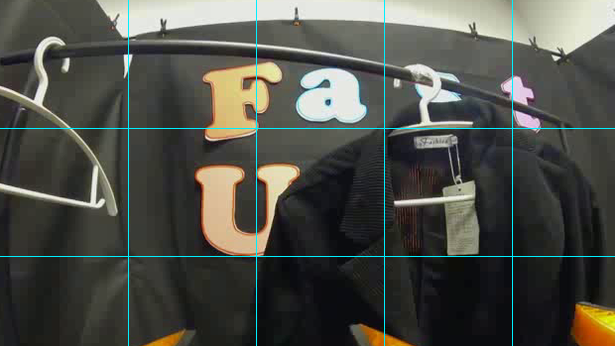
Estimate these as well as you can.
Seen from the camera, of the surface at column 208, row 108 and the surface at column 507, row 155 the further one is the surface at column 208, row 108.
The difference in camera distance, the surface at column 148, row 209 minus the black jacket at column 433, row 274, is six hundred forty-two millimetres.
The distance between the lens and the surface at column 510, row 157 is two hundred ninety-five millimetres.
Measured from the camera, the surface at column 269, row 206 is nine hundred thirty-eight millimetres away.
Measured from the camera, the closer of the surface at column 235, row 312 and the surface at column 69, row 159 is the surface at column 69, row 159.
